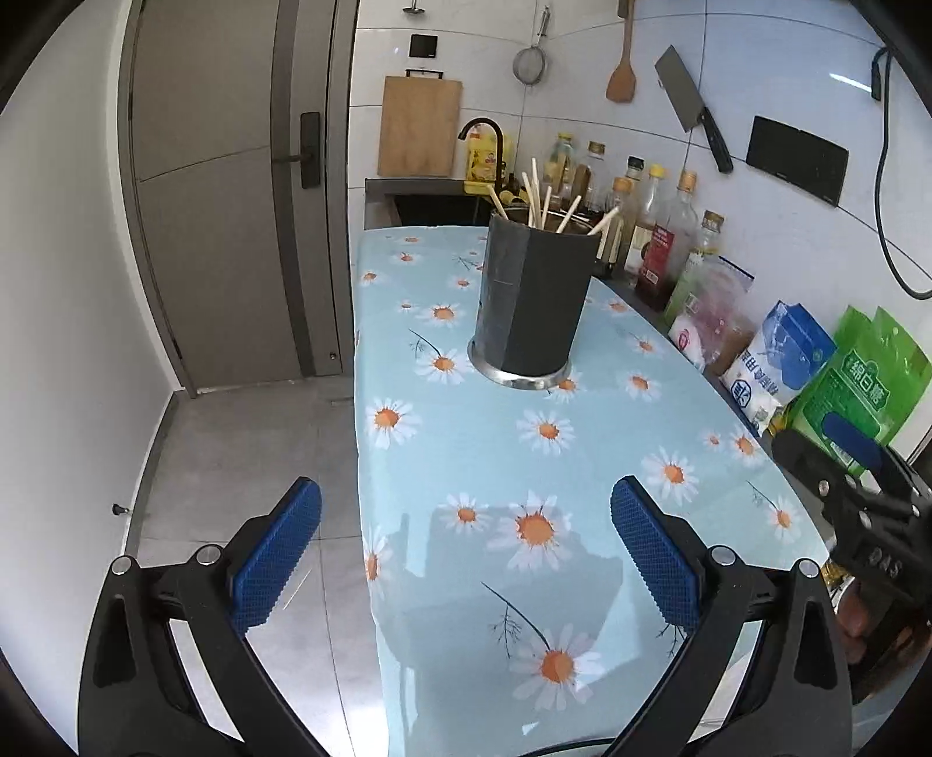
Does a push to the left in the image carry the cleaver toward or away from the dark tap? -> toward
If the only one of the dark tap and the cleaver left unmoved is the one nearest the lens, is the cleaver left unmoved? -> yes
On a mirror-reversed display of this view, which side of the cleaver would the dark tap show up on, right or left? -> right
Would a student be correct in claiming the camera is closer to the cleaver than to the dark tap? -> yes
